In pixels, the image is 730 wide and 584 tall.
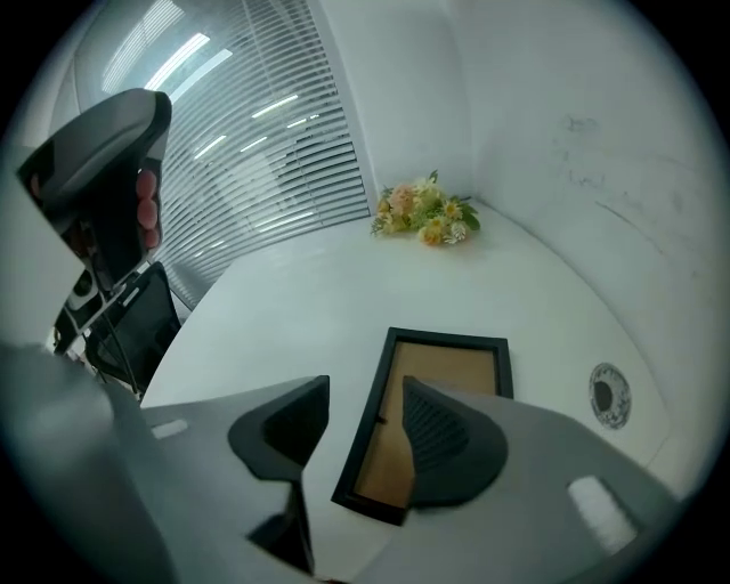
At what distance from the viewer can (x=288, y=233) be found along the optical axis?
1.731 ft

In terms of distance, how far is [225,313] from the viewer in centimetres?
30.6

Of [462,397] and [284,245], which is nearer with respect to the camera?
[462,397]

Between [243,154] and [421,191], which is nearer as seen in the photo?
[421,191]

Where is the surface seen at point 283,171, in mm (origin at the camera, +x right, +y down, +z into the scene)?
(-232, -341, 409)

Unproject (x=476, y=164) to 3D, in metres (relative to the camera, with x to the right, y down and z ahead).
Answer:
(0.306, -0.346, 0.361)

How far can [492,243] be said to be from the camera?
0.823 ft

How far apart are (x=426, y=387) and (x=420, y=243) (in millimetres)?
264

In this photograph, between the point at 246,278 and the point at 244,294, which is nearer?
the point at 244,294

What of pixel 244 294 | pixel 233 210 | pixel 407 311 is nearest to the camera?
pixel 407 311

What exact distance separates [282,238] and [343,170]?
0.296 meters

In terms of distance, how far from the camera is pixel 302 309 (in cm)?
24.7

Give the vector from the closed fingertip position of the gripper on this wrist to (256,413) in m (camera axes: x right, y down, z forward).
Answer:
(-0.036, -0.004, -0.053)

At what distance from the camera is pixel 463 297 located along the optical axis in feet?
0.620

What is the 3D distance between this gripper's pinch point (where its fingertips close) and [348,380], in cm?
5.5

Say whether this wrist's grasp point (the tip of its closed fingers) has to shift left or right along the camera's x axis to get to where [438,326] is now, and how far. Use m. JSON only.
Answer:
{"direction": "right", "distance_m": 0.084}

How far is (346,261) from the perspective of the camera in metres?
0.319

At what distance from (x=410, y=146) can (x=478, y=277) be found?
402mm

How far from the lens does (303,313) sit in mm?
240

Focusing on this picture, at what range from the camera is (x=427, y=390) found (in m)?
0.085

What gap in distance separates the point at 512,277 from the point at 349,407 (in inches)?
9.69

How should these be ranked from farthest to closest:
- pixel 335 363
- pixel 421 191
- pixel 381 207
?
pixel 381 207, pixel 421 191, pixel 335 363

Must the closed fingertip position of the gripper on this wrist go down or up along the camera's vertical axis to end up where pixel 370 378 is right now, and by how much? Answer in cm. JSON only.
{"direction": "down", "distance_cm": 2.7}

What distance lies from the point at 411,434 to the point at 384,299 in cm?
15.3

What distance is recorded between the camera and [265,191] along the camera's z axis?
1.440 ft

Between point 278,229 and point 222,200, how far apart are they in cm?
22.7

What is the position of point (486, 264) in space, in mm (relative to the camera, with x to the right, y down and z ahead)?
(176, -39, 218)
